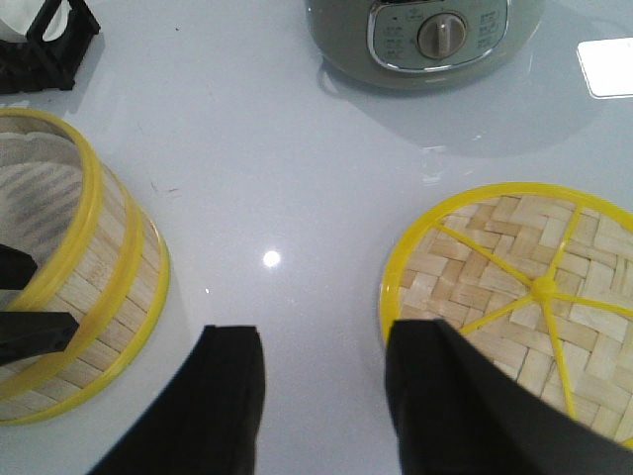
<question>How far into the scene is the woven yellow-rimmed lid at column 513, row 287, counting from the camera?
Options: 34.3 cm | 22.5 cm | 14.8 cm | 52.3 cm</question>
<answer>34.3 cm</answer>
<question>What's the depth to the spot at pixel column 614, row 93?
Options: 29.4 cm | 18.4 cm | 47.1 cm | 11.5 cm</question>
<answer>47.1 cm</answer>
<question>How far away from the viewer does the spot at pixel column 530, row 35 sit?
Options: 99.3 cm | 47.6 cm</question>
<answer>47.6 cm</answer>
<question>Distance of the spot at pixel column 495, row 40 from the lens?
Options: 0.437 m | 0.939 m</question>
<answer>0.437 m</answer>
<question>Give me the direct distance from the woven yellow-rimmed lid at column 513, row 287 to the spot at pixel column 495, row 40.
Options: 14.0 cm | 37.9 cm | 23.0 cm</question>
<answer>23.0 cm</answer>
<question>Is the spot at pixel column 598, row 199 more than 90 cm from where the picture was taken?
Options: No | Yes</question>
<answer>No</answer>
